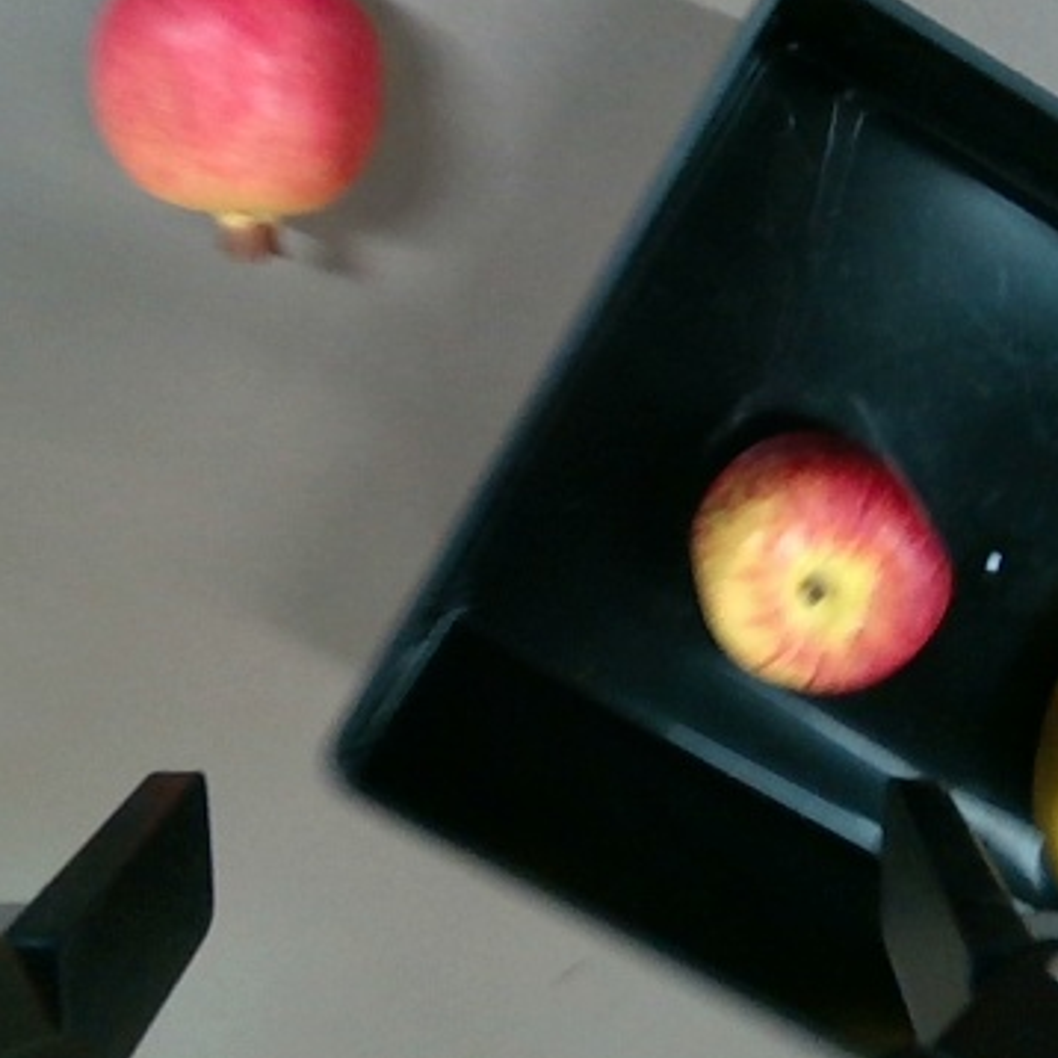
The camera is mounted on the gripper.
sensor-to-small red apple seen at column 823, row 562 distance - 31.3 cm
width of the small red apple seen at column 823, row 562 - 6.7 cm
